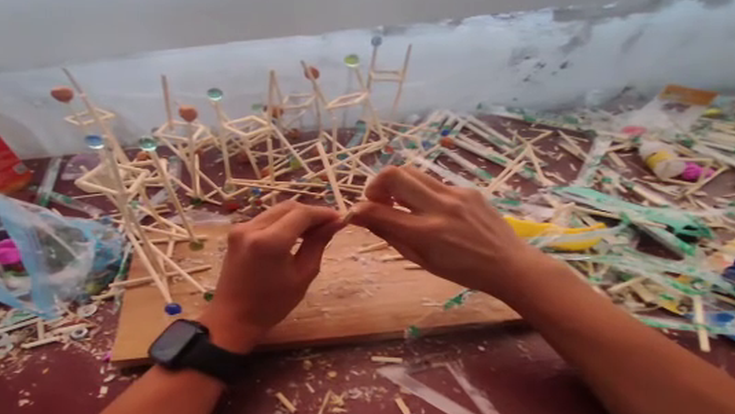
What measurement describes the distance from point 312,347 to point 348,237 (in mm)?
161

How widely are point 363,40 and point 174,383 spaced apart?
63.8cm

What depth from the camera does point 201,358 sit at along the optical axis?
251 mm

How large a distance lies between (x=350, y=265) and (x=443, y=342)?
4.81 inches

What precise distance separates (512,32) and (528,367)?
0.654 m

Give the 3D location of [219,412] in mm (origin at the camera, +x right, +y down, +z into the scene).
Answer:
(-108, 199, 279)

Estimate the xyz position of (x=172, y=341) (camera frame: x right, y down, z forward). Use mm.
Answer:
(-132, 120, 263)

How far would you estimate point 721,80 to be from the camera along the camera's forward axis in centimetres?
92.2

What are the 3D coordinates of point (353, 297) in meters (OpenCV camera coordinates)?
(-0.013, 0.105, 0.368)

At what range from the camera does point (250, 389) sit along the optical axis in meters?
0.297

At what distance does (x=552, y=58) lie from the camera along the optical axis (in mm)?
797

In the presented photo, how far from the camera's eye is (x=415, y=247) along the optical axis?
0.300 metres

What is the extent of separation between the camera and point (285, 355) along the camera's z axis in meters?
0.327

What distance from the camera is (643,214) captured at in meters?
0.474

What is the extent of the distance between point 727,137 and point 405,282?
0.573 metres

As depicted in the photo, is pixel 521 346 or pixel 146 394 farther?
pixel 521 346

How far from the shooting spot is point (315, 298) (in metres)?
0.366

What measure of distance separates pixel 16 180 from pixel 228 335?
0.502 m

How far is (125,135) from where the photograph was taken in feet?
2.242
